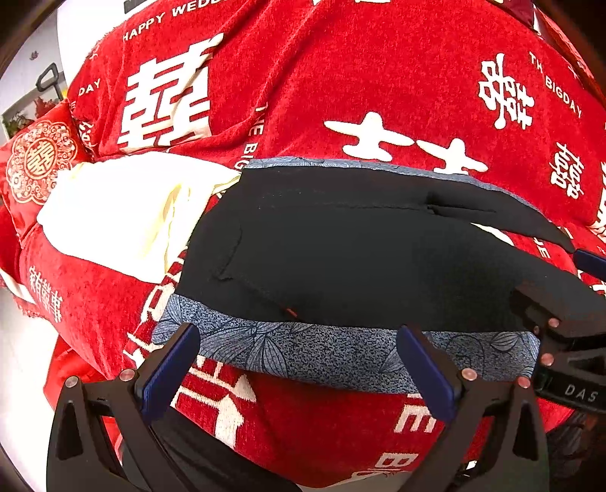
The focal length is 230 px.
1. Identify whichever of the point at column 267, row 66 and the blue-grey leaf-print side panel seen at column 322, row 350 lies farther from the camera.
The point at column 267, row 66
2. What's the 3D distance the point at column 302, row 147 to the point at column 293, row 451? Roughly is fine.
483 mm
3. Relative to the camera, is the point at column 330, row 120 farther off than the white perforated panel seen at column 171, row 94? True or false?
No white perforated panel visible
